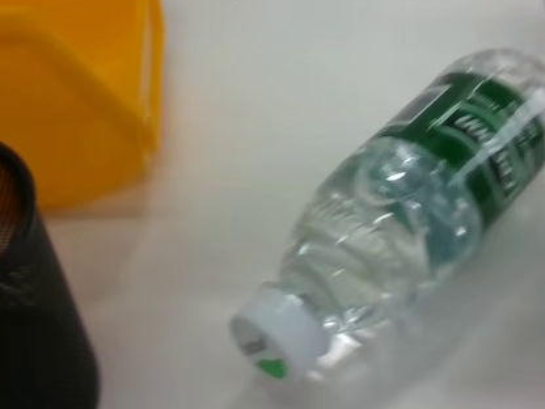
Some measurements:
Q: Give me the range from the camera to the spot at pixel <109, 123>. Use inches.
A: 13.0 in
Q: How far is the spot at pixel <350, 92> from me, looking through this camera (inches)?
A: 16.8 in
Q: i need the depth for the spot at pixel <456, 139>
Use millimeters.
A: 313 mm
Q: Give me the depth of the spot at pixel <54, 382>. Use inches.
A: 10.5 in
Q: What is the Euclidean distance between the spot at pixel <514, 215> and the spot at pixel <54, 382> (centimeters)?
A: 20.9 cm
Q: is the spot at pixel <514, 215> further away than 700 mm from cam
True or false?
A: false
